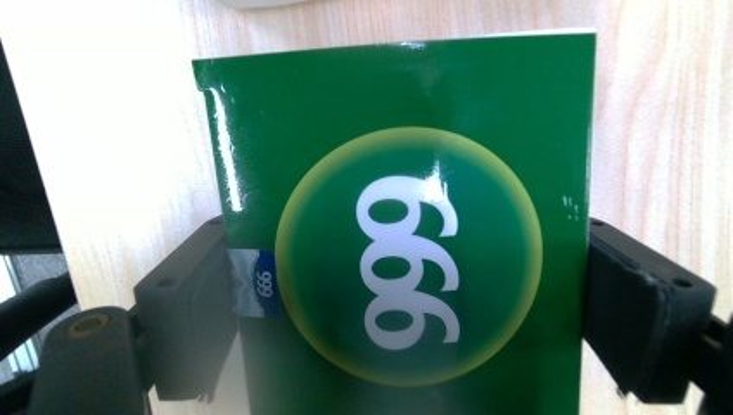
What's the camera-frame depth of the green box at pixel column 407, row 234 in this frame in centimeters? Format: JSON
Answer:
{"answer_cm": 7.3}
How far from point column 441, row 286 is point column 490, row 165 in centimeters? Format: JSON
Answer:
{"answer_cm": 2.5}
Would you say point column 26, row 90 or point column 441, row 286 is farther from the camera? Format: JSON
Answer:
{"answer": "point column 26, row 90"}
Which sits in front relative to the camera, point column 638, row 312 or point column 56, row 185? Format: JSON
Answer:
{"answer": "point column 638, row 312"}
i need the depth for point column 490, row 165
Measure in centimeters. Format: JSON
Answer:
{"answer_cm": 7.1}
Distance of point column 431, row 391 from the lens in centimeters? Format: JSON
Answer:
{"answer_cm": 7.9}
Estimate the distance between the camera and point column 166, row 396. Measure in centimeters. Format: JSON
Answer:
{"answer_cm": 6.8}
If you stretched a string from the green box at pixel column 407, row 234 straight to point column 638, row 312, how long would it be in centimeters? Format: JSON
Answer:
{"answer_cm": 4.3}
